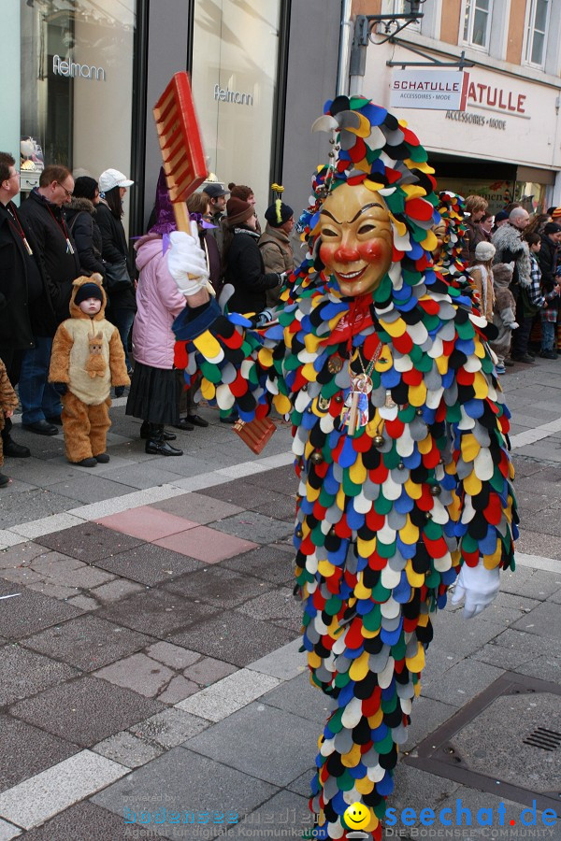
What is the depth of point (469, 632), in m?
4.895
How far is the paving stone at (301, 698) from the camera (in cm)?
412.1
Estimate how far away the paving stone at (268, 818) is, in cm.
333.0
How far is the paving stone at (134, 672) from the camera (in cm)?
428.1
